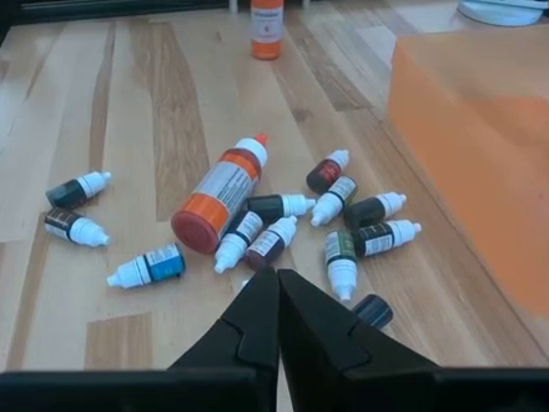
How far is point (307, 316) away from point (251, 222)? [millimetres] ~196 millimetres
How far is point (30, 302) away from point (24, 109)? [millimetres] ~239 millimetres
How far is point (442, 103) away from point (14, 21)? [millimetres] ~554 millimetres
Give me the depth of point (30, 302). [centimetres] ~23.9 centimetres
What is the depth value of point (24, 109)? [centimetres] ~38.7 centimetres
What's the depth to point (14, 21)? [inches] ~20.7 inches
